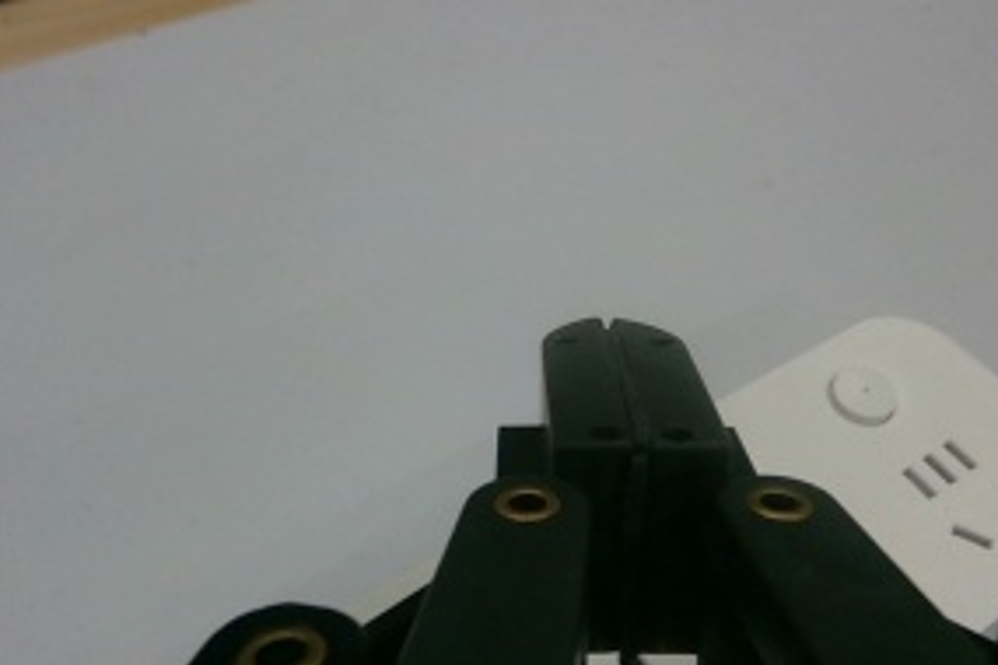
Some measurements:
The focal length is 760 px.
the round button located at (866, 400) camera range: 17.0 cm
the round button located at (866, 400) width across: 1.4 cm
